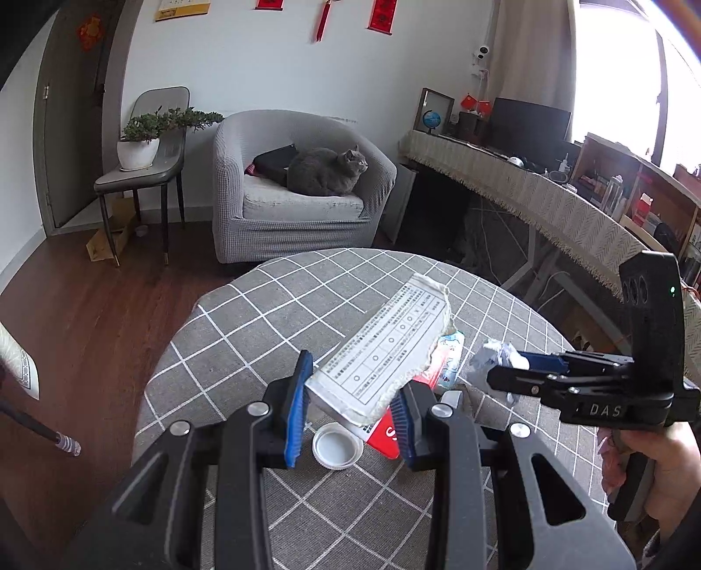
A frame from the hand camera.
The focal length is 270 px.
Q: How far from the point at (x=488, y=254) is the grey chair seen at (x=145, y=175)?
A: 1800 millimetres
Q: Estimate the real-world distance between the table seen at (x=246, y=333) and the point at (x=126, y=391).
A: 712 millimetres
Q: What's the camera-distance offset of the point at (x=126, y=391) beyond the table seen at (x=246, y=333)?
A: 341 millimetres
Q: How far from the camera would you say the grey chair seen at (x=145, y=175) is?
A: 791 millimetres
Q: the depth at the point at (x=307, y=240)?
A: 1023 millimetres
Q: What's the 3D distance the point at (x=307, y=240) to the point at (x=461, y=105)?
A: 1390 millimetres
